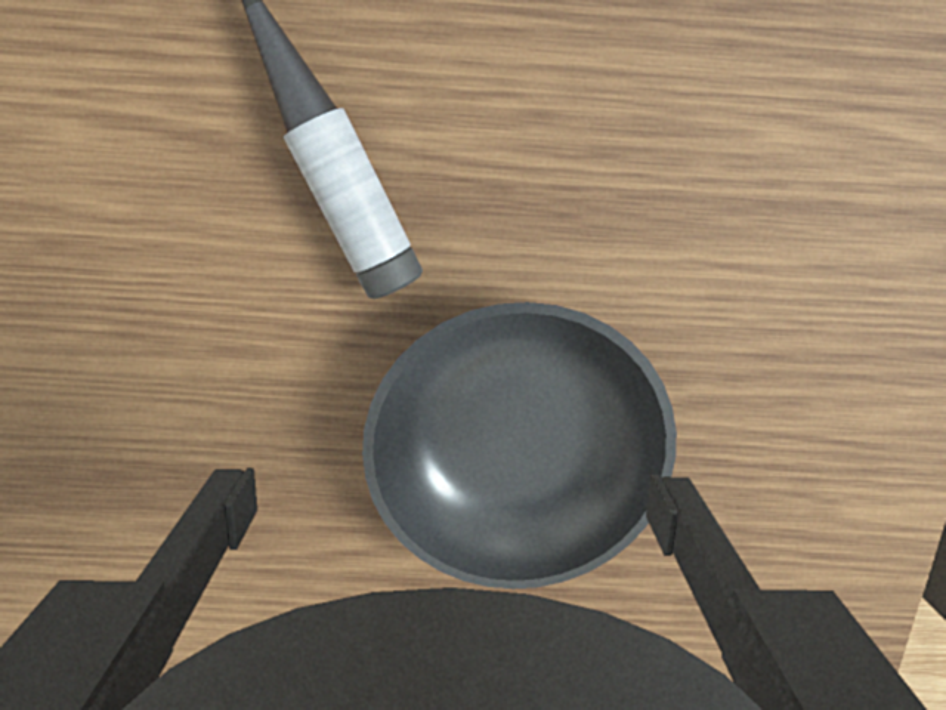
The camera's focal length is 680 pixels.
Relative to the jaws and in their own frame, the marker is 31 mm left, 72 mm up and 42 mm forward.
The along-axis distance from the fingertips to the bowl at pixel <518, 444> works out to 54 mm.
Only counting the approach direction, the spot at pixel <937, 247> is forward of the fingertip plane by 61 mm.
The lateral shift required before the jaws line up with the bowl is 20 mm right.
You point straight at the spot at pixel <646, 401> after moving 56 mm right and 5 mm up.
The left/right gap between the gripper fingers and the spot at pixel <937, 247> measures 145 mm right.
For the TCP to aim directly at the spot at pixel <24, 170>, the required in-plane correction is 121 mm left and 69 mm up.
